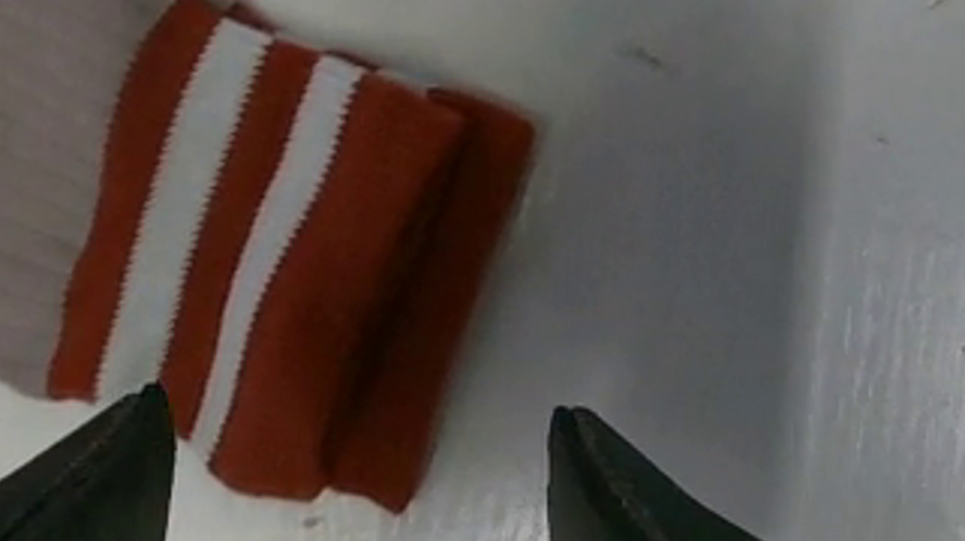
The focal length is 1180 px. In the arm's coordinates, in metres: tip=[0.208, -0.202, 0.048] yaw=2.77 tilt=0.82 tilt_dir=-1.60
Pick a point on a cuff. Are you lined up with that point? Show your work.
Cuff: pixel (317, 284)
Spot straight below the gripper: (445, 380)
Error right in the image ≈ -0.018 m
Error up in the image ≈ 0.014 m
Image right, in the arm's axes = (cos(yaw), sin(yaw)) = (cos(2.77), sin(2.77)) = (-0.932, 0.363)
Image up, in the arm's axes = (-sin(yaw), cos(yaw)) = (-0.363, -0.932)
Move = error right × image right + error up × image up = -0.018 × (-0.932, 0.363) + 0.014 × (-0.363, -0.932) = (0.012, -0.020) m
Goal = tip + move = (0.208, -0.202) + (0.012, -0.020) = (0.220, -0.222) m
Distance to move = √(0.012² + (-0.020)²) = 0.023 m
Lined up (within 0.02 m)? 0.023 ≥ 0.02, so no
